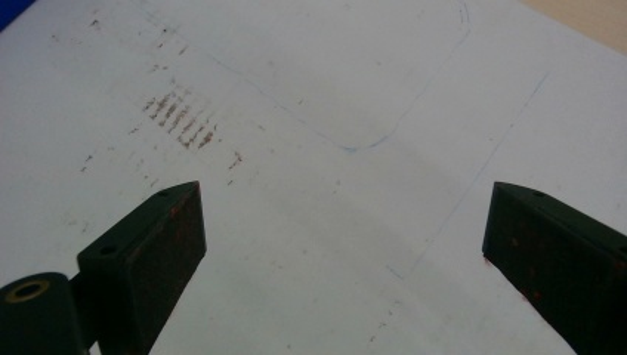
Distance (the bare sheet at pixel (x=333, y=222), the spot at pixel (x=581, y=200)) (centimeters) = 19
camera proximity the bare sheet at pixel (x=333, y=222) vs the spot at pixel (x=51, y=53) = bare sheet at pixel (x=333, y=222)
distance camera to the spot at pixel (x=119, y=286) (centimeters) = 6
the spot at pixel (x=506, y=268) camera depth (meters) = 0.09
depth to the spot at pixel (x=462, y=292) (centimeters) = 23
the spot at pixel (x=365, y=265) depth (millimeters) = 239
